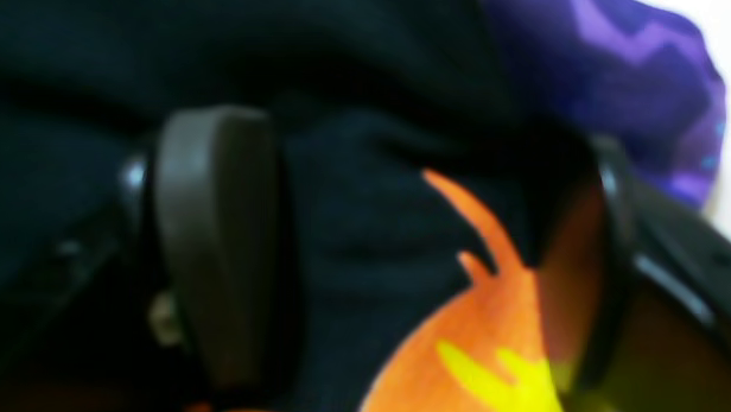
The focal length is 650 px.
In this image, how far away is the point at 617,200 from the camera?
8.0 centimetres

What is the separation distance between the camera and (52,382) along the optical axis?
0.069 m

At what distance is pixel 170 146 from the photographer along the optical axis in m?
0.084

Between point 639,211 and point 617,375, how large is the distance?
0.022m

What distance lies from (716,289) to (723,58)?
2.81 inches

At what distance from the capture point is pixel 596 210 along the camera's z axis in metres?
0.082

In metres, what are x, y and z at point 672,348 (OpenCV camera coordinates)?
(0.035, 0.016, 0.072)

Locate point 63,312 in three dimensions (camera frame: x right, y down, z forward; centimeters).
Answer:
(-3.2, 1.2, 7.2)

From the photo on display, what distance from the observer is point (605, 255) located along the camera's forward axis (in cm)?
8.0

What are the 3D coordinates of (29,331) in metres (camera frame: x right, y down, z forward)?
(-0.034, 0.013, 0.068)

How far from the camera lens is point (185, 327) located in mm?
89

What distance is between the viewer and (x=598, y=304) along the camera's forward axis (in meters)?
0.081

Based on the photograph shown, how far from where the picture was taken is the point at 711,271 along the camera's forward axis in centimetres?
7.1

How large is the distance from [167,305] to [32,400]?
24 millimetres

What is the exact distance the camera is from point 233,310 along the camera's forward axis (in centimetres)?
8.7
